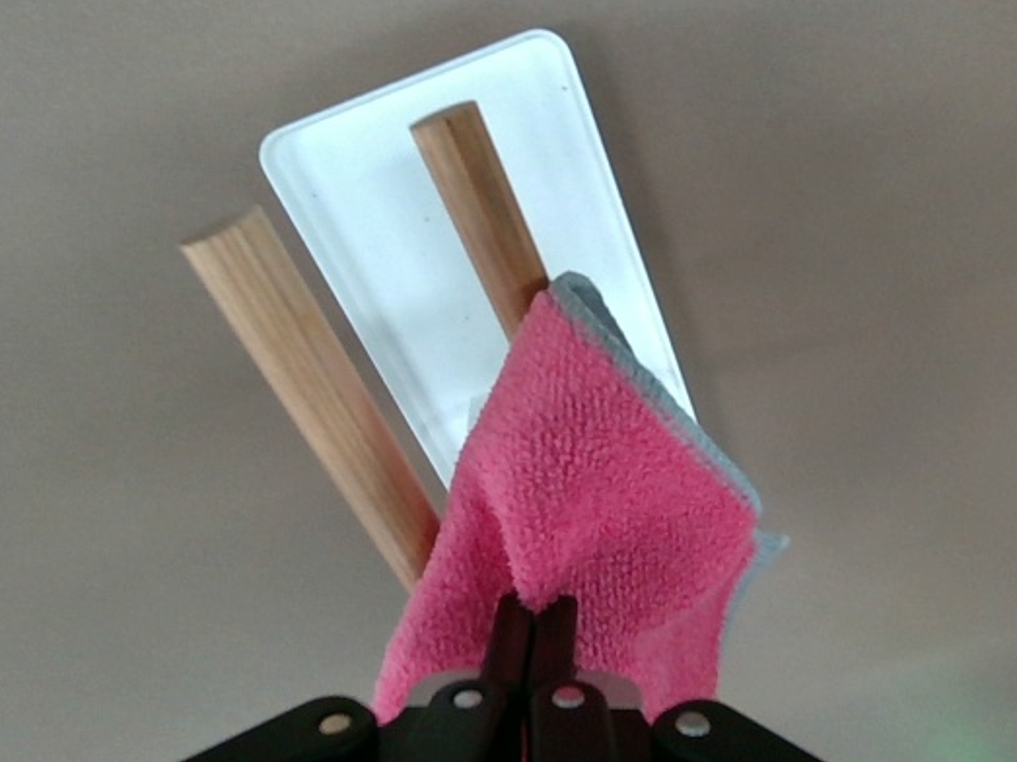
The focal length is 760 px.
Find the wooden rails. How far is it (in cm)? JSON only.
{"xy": [314, 387], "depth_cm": 13.6}
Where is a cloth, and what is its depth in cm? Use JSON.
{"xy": [588, 512], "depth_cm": 15.7}
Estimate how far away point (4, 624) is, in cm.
32.8
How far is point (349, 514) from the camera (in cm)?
31.6
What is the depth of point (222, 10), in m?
0.223
